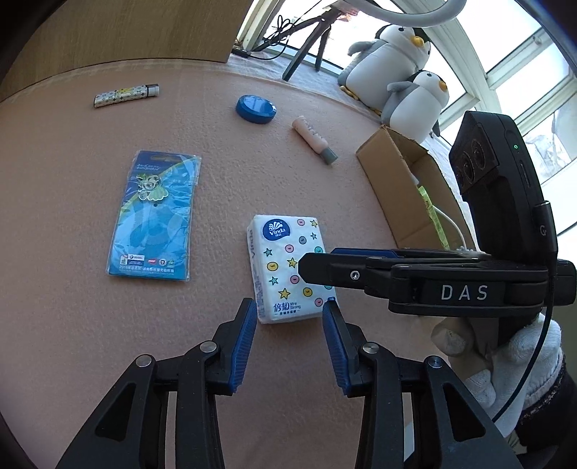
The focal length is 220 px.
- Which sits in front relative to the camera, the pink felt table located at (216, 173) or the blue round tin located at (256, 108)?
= pink felt table
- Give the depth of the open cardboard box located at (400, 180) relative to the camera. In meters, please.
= 0.243
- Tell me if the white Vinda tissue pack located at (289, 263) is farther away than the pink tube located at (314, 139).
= Nope.
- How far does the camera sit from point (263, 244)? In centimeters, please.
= 14.8
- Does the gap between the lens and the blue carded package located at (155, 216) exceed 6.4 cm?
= Yep.
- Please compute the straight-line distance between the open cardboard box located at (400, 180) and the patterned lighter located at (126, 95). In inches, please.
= 13.5
